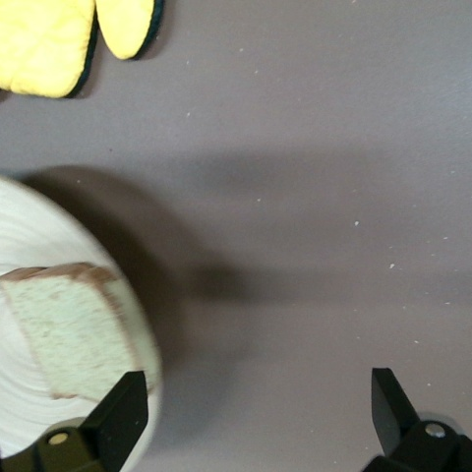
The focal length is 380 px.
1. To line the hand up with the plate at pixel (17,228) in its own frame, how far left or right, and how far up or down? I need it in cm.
left: 20.5 / up: 5.0
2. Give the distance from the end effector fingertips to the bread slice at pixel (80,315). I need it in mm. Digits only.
159
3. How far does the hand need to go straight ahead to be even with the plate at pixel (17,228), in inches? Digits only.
5.9
